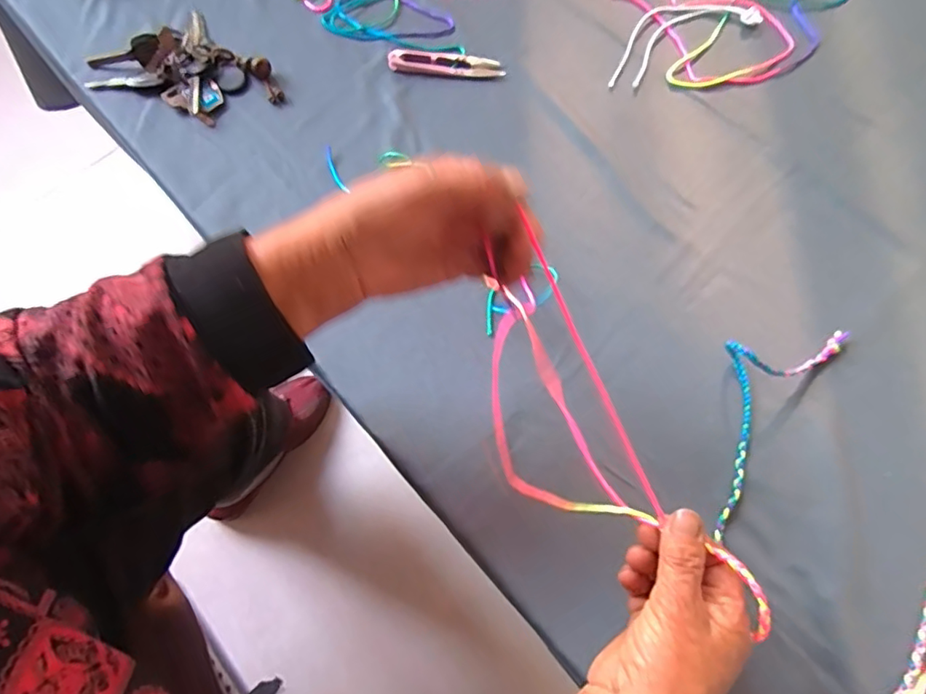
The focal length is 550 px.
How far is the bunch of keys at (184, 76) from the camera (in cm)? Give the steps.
Edge pixels: (112, 52), (278, 104)
Physical size ≈ 15.2 cm
Size in the image = √((278 - 112)² + (104 - 52)²) = 174 px
Depth = focal length × physical size / size in the image = 550 × 15.2 / 174 = 48.0 cm
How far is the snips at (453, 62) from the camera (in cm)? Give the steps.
Edge pixels: (387, 60), (505, 70)
Physical size ≈ 10.6 cm
Size in the image = √((505 - 387)² + (70 - 60)²) = 118 px
Depth = focal length × physical size / size in the image = 550 × 10.6 / 118 = 49.4 cm
